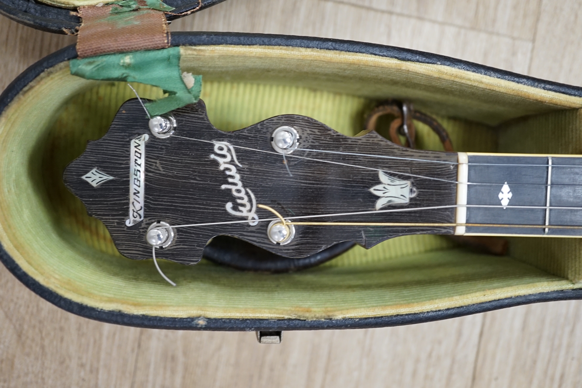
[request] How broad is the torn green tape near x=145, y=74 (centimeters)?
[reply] Roughly 2 cm.
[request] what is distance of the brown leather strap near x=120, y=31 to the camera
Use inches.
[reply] Its depth is about 8 in.
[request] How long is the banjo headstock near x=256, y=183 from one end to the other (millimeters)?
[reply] It's 149 mm long.
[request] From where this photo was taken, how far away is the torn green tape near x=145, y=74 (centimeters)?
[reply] Approximately 22 cm.
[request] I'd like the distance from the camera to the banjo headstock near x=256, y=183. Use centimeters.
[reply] I'd say 23 cm.
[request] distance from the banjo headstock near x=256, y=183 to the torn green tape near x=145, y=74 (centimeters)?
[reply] Close to 6 cm.
